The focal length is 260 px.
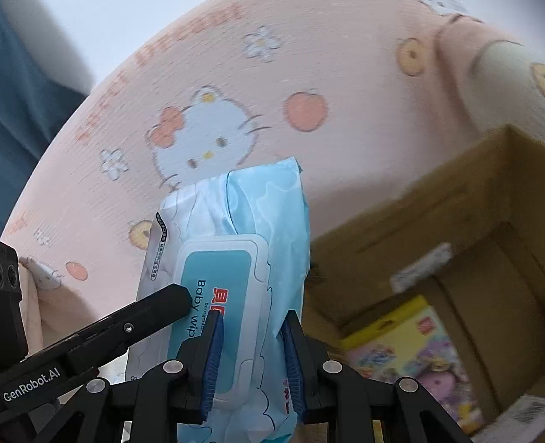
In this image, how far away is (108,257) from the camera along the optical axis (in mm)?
440

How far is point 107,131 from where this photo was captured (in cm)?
36.4

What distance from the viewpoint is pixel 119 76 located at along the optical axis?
324 millimetres

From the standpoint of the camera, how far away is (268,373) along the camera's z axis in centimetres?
10.4

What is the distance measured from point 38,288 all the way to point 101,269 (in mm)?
302

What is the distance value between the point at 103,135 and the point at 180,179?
0.17 meters

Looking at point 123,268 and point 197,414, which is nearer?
point 197,414

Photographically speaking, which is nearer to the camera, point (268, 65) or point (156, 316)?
point (156, 316)

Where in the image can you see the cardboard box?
(459, 201)

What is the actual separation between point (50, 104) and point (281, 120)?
0.46 meters

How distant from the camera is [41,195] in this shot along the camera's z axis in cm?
36.6

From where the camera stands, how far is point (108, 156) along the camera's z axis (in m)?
0.38

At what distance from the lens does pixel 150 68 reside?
0.33 meters

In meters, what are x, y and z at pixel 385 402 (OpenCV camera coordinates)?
(0.037, 0.055, 0.062)

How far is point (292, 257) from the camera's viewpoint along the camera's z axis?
135 millimetres

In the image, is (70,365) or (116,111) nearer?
(70,365)

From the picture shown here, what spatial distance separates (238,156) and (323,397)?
0.40 metres

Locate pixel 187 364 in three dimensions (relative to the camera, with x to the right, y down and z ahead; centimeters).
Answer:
(-2.8, 4.9, 7.6)
